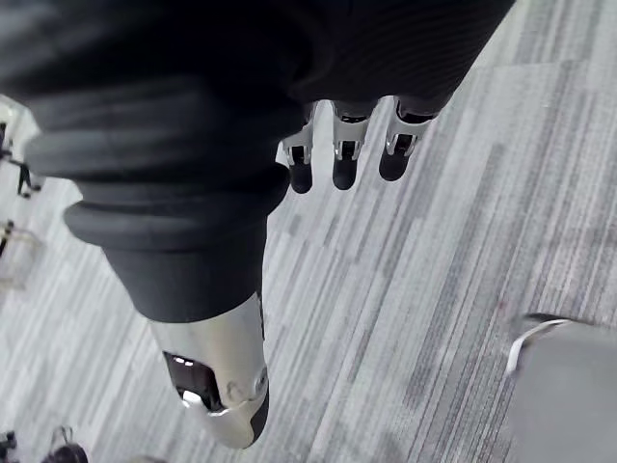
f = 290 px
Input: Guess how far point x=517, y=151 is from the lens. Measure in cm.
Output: 56.9 cm
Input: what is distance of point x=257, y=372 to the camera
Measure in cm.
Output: 8.0 cm
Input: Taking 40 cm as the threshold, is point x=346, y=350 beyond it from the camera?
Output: Yes
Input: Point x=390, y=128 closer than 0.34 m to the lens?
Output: Yes
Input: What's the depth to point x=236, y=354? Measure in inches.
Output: 2.9 in
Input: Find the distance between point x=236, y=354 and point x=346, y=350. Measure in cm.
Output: 63.4 cm
